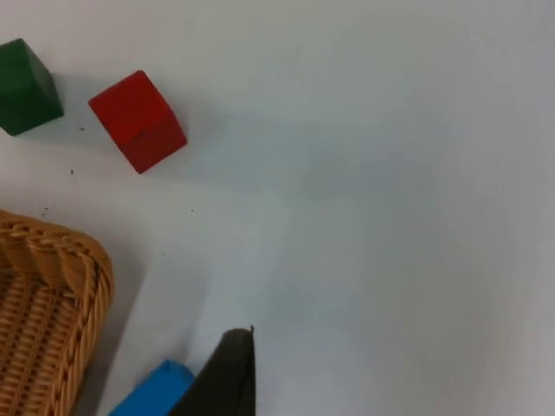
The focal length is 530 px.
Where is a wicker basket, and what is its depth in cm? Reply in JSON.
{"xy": [56, 283], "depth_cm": 39.4}
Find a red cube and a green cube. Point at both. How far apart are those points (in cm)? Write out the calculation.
Red cube: pixel (132, 110), depth ≈ 40.2 cm
Green cube: pixel (29, 101), depth ≈ 43.2 cm
Difference across the image ≈ 9.1 cm
Depth difference = 43.2 − 40.2 = 3.0 cm
Distance = √(difference across the image² + depth difference²) = √(9.1² + 3.0²) = 9.6 cm
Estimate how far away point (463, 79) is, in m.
0.446
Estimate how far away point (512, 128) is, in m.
0.426
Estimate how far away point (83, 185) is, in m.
0.438
